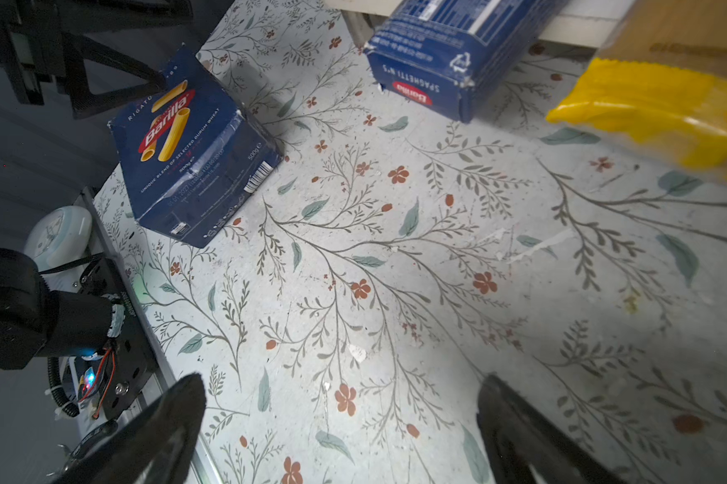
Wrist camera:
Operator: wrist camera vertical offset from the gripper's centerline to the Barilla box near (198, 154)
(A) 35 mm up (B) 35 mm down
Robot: (A)
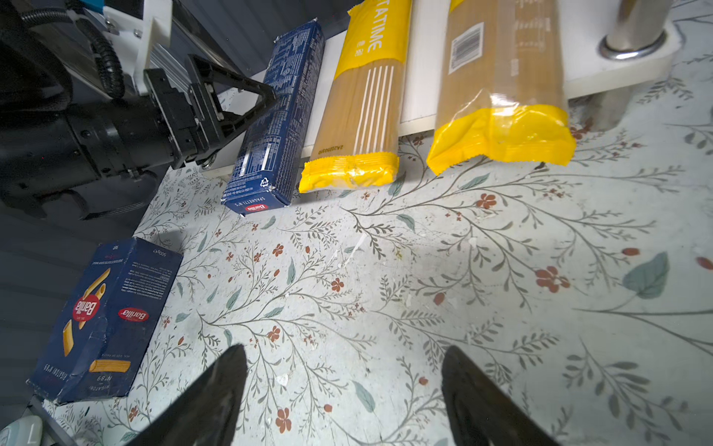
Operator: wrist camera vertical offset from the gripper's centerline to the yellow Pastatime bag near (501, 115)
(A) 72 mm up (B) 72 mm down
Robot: (A)
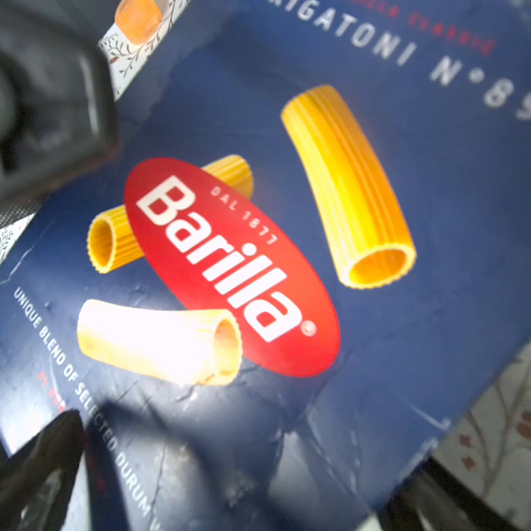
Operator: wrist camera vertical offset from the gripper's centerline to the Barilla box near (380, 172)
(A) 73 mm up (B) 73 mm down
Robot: (A)
